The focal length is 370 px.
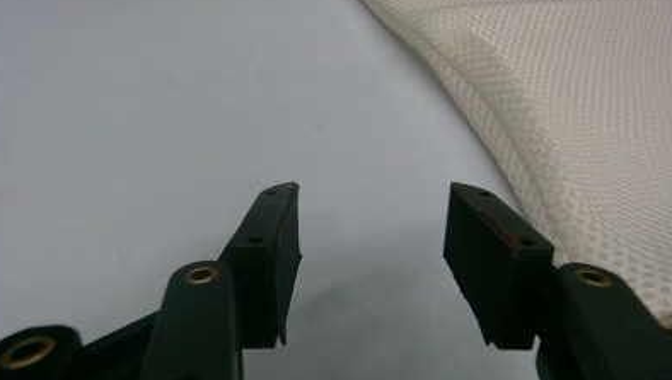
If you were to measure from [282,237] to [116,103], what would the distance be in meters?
0.143

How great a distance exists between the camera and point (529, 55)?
0.190m

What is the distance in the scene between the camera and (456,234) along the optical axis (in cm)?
9.4

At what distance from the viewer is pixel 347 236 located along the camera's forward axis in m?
0.134

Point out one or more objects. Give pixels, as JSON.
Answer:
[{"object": "mesh bag", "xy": [590, 116]}]

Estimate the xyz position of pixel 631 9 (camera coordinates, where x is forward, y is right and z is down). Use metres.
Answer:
(0.221, 0.178, -0.109)

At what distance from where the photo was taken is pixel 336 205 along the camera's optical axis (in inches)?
5.60

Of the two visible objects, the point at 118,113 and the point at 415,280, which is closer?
the point at 415,280

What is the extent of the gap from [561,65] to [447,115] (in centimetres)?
7.0

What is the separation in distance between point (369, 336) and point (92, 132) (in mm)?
146

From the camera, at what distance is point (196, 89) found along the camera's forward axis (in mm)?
184

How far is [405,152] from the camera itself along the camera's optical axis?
0.161 metres

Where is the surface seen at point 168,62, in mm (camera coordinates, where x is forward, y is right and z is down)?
(198, -90, -68)

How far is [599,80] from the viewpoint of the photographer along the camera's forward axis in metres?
0.188

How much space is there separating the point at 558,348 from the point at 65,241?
0.486ft

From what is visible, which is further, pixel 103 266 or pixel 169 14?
pixel 169 14

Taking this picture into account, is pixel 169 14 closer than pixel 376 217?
No

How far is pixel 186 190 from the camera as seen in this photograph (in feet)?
0.473
